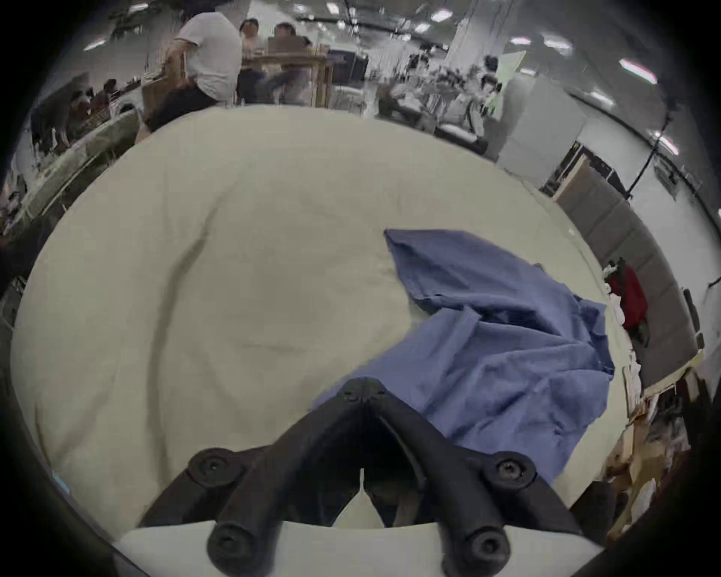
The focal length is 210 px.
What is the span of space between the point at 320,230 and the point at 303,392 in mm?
176

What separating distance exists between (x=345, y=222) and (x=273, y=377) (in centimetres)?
19.7

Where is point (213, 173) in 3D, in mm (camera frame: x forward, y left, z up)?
(272, 251, 196)

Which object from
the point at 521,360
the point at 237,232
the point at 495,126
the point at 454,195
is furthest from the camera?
the point at 495,126

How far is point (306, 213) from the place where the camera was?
255 mm

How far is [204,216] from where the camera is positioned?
218 mm

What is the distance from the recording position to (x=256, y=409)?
0.13m

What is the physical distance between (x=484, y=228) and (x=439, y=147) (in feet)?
1.53

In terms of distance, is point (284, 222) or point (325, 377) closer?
point (325, 377)

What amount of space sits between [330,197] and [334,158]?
14.5 cm

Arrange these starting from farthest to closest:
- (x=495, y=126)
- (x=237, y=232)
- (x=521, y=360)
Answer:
(x=495, y=126)
(x=237, y=232)
(x=521, y=360)

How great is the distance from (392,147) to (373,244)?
0.39 meters

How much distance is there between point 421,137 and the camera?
0.63 m

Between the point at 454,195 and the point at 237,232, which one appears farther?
the point at 454,195

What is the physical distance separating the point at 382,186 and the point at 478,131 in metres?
2.91

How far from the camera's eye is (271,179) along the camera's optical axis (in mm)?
285

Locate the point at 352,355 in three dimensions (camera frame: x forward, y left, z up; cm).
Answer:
(17.3, 0.7, -5.5)

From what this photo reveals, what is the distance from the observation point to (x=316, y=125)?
0.47m

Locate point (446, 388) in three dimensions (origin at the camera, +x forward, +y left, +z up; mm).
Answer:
(150, -68, -79)

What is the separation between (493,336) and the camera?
18.1 cm

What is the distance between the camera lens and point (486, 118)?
2.24 metres

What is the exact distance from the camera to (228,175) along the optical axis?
0.27 meters

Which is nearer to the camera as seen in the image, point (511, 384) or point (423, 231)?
point (511, 384)
